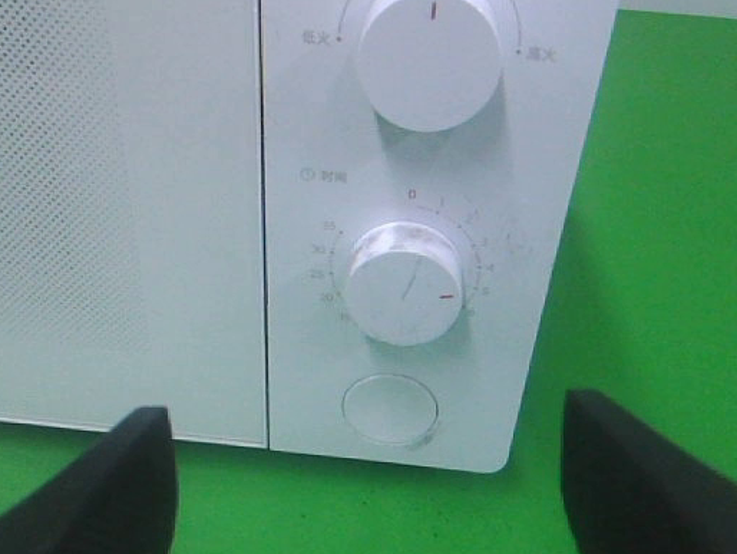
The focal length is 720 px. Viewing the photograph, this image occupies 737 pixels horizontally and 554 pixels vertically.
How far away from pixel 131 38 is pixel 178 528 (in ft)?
0.585

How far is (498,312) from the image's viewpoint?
0.241m

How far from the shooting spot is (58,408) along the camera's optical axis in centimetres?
28.4

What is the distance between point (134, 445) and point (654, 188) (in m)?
0.502

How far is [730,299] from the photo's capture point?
42.2 cm

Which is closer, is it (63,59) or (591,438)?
(591,438)

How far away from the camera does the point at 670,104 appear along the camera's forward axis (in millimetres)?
676

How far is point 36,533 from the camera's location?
0.079m

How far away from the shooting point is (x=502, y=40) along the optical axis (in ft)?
0.625

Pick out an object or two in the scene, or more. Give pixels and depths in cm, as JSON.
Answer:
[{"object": "button", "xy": [392, 409], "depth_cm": 26.9}, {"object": "timer knob", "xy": [400, 280], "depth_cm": 21.7}, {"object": "top knob", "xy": [430, 49], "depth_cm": 17.8}]

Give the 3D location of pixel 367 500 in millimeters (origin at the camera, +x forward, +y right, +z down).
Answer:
(290, 0, 89)

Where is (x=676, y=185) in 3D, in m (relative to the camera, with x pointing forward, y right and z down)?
(0.537, 0.228, -0.068)

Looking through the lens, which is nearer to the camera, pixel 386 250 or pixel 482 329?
pixel 386 250

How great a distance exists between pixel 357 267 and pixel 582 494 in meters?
0.115

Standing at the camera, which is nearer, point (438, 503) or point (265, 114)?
point (265, 114)

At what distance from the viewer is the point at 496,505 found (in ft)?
0.960

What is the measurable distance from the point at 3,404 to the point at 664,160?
0.497m

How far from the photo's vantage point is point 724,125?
641 mm
